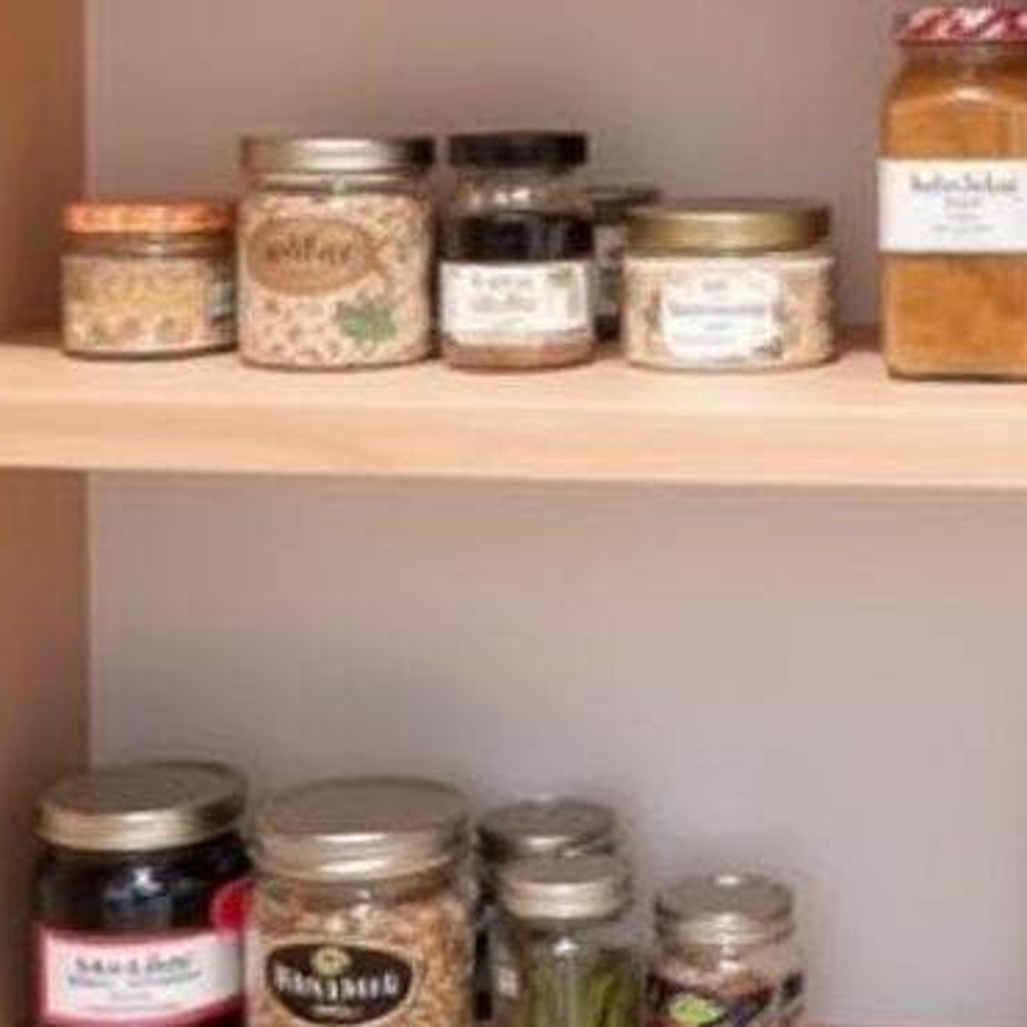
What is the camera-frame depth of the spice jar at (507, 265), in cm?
119.7
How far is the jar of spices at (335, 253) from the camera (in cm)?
120.3
